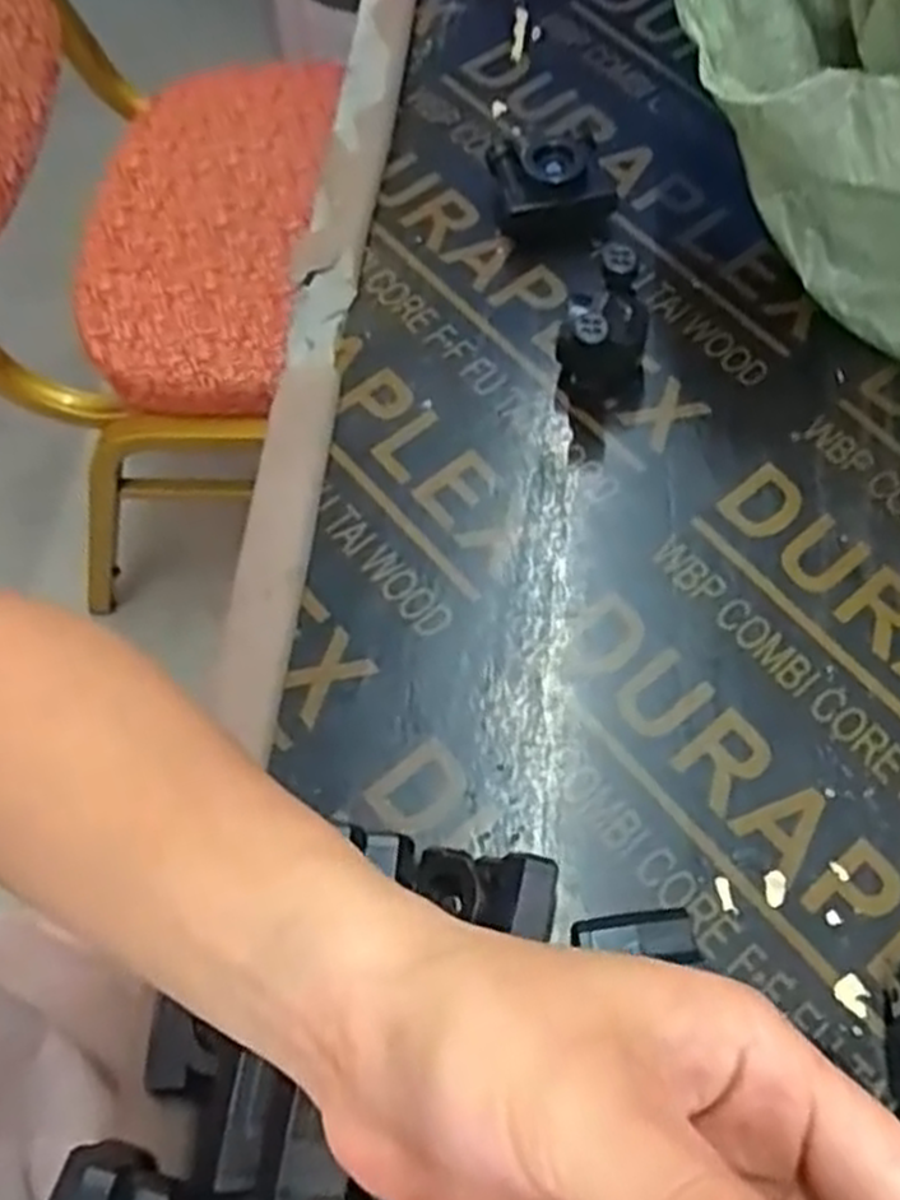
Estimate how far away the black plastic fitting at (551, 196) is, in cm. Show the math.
Edge pixels: (494, 191), (617, 191)
Physical span ≈ 6.2 cm
Span in pixels = 617 - 494 = 123 px
Focal length ≈ 980 px
Distance from the camera = focal length · physical span / span in pixels = 980 · 6.2 / 123 = 49.4 cm
